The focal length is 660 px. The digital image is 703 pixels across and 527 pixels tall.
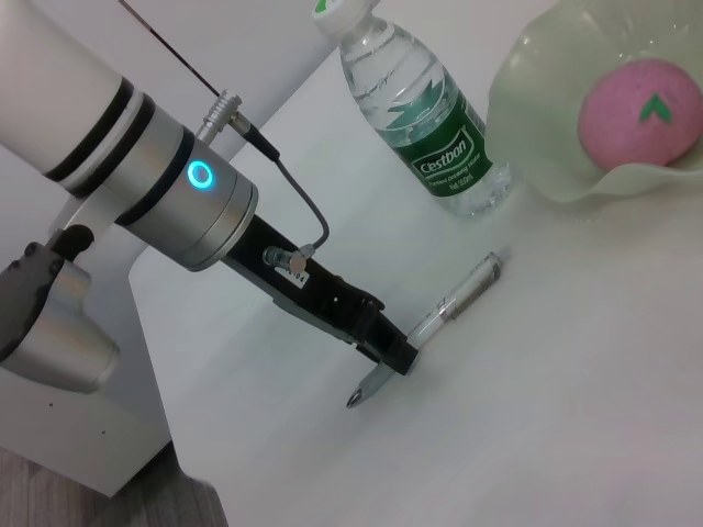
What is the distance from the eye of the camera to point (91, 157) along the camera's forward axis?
0.942 feet

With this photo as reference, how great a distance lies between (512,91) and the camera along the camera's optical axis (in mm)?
452

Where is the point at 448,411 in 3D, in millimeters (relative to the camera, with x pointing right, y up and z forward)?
(52, -85, 388)

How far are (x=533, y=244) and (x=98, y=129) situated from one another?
0.870ft

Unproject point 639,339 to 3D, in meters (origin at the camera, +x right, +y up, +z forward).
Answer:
(0.142, -0.037, 0.339)

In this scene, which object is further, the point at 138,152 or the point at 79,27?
the point at 79,27

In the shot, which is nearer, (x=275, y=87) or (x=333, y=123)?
(x=333, y=123)

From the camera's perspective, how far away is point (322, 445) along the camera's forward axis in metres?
0.436

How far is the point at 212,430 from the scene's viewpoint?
1.715 feet

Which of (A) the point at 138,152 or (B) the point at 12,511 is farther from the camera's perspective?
(B) the point at 12,511

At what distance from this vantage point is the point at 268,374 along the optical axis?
1.703 ft

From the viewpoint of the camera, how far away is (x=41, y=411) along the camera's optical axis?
1667mm

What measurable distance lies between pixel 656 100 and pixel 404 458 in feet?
0.794

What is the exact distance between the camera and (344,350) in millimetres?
478

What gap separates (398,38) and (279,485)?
29.5 centimetres

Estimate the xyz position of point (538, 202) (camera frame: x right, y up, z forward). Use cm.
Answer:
(11.9, 4.2, 44.3)

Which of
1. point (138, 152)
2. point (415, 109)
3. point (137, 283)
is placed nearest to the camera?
point (138, 152)

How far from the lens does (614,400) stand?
1.078 ft

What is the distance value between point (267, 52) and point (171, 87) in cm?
12.3

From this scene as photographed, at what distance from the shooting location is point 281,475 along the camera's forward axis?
0.443 m

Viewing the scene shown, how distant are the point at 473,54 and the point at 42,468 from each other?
7.417ft

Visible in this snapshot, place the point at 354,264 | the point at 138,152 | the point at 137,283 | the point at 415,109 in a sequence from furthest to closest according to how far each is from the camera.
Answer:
the point at 137,283 > the point at 354,264 > the point at 415,109 > the point at 138,152

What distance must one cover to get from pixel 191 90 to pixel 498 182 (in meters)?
0.474
